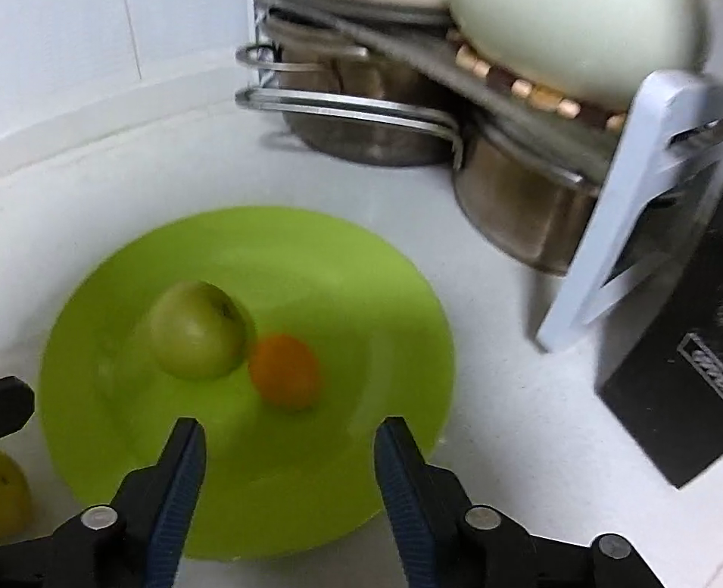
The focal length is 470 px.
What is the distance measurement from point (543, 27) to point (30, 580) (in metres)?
0.248

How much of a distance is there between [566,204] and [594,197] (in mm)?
20

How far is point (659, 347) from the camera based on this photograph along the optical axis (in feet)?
0.658

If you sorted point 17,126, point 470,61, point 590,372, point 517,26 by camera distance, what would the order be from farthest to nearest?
1. point 17,126
2. point 590,372
3. point 470,61
4. point 517,26

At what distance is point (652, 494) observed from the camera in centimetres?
20.3

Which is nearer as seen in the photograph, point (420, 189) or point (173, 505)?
point (173, 505)

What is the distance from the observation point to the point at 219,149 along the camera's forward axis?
1.295 ft

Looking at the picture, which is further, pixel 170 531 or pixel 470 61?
pixel 470 61

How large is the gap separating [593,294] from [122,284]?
0.265 meters

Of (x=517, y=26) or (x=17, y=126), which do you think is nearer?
(x=517, y=26)

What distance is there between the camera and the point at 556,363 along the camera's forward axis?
0.260 m

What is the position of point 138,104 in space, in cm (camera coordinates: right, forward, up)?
(-22.1, 40.8, 19.7)

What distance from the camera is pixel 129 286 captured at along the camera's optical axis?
0.844ft

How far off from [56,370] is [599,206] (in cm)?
27.6

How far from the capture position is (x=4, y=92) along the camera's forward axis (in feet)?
1.064

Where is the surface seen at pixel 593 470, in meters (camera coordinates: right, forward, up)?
(0.127, 0.214, -0.091)

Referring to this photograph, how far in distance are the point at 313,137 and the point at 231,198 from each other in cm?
9.2

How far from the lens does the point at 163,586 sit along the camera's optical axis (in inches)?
2.56

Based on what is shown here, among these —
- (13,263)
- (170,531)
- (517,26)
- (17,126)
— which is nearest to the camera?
(170,531)

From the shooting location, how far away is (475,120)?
0.294 m

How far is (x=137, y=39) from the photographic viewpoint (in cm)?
37.5

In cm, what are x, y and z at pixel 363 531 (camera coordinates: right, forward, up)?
(0.4, 18.9, -10.5)

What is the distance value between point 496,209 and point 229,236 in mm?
178
